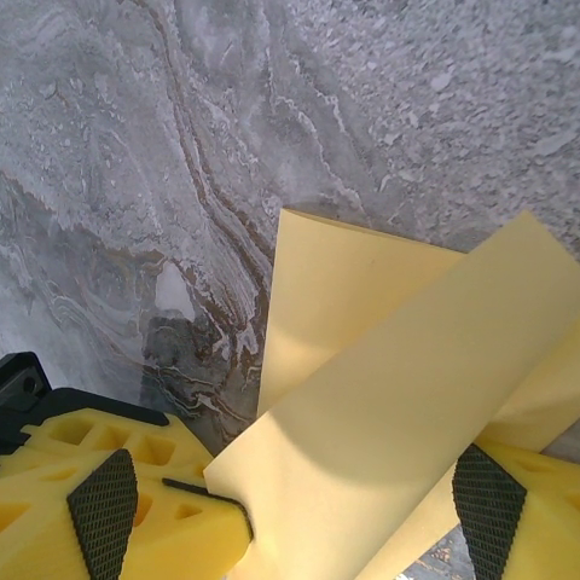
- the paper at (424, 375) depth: 8.6 cm
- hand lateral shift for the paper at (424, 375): right: 2.3 cm
